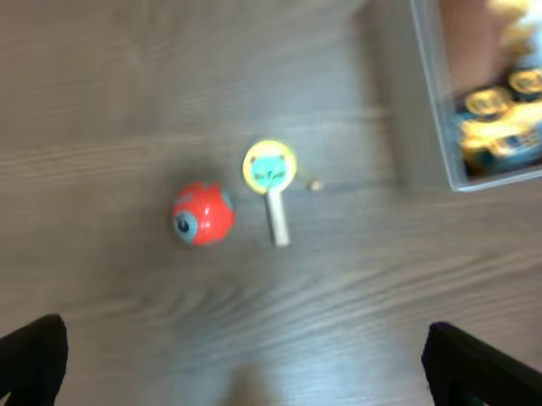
Distance (the surface at (17,325), the surface at (62,137)) (cm) = 20.1
camera-to-surface at (264,293) distance (cm) = 38.0
viewer distance to the surface at (17,325) (cm) = 36.1
